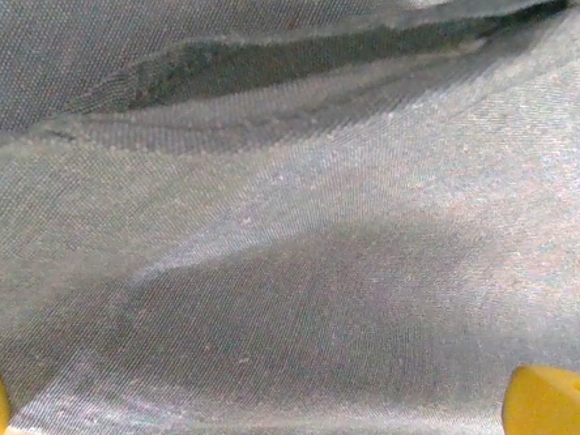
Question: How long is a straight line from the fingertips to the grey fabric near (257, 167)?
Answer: Approx. 41 mm

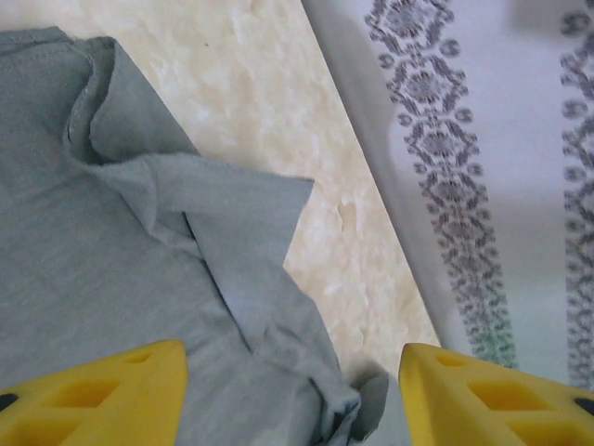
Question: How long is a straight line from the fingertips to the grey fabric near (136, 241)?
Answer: Approx. 178 mm

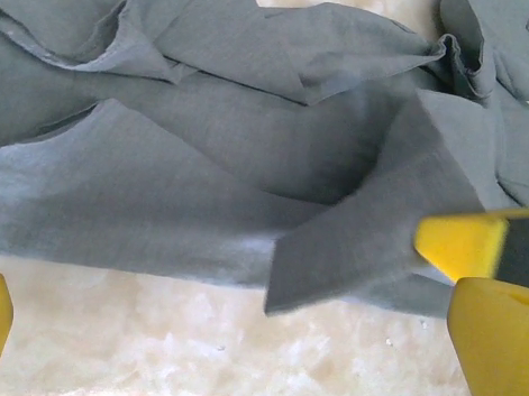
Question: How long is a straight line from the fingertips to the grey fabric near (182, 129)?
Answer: Approx. 221 mm

